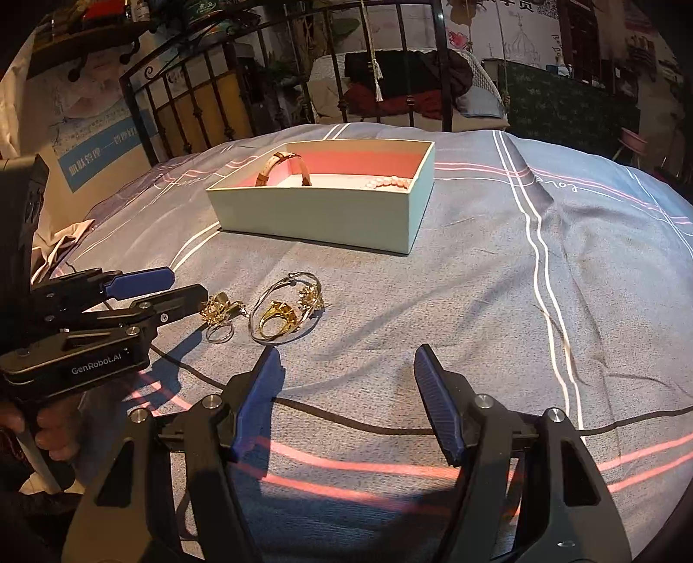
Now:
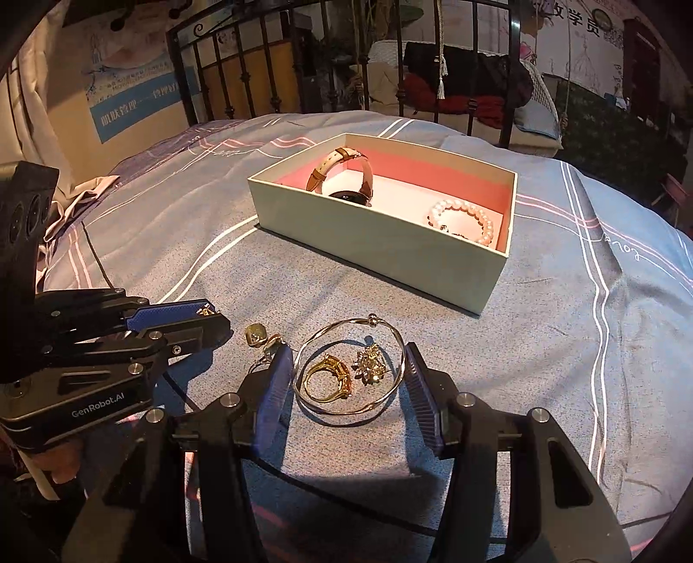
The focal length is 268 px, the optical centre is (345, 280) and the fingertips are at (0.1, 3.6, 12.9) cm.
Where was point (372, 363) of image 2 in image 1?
[312, 298]
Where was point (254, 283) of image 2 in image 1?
[219, 268]
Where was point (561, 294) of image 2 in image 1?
[486, 225]
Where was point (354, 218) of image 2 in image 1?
[291, 198]
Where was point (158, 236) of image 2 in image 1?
[138, 255]
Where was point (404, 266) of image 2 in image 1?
[337, 227]
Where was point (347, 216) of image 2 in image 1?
[286, 198]
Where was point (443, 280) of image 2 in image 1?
[371, 232]
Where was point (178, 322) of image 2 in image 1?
[159, 293]
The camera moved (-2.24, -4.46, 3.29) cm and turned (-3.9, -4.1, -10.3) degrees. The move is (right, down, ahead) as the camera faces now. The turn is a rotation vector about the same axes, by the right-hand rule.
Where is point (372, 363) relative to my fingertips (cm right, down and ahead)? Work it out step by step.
Same point in image 1: (312, 298)
Lens distortion: small
Corrected for the turn = (312, 298) rotated by (3.9, 4.1, 10.3) degrees = (330, 275)
Shift in y = 275 − 363 = -88 px
Pixels from centre = 275 − 280 = -5 px
Depth = (focal length × move down − pixels from centre × move ahead) / shift = (268 × (-4.46) − (-5) × 3.29) / (-88) = (-1195.28 − (-16.45)) / (-88) = -1178.83 / (-88) = 13.4 cm
Right of the camera ≈ 1.4 cm
Down from the camera ≈ 4.3 cm
Offset = (right, down, depth) − fingertips = (1.4, 4.3, 13.4) − (0.1, 3.6, 12.9) = (1.3, 0.7, 0.5) cm
Would closing now pinch that exact spot? yes
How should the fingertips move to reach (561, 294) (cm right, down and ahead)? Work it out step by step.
Same point in image 1: (486, 225)
Lens distortion: too large to triangulate
Estimated depth ≈ 15.2 cm
Right of the camera ≈ 16.2 cm
Down from the camera ≈ 1.1 cm
Offset = (right, down, depth) − fingertips = (16.2, 1.1, 15.2) − (0.1, 3.6, 12.9) = (16.1, -2.5, 2.3) cm
Would closing now pinch that exact spot? no
